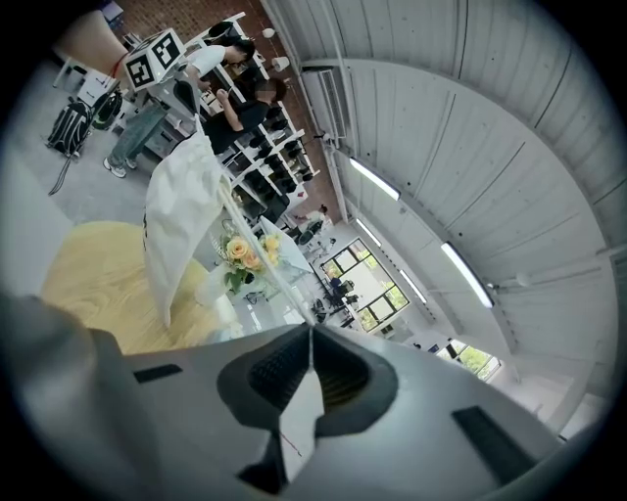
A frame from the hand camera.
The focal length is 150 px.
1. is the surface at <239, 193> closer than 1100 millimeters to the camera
No.
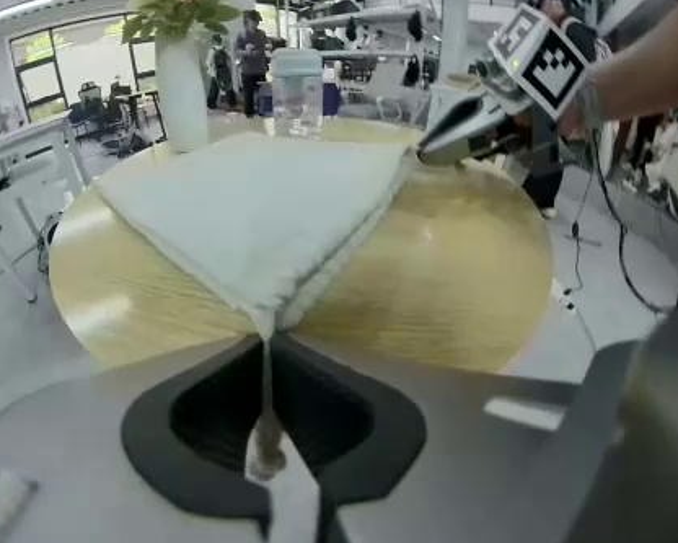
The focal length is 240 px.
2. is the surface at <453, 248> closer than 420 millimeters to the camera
Yes.
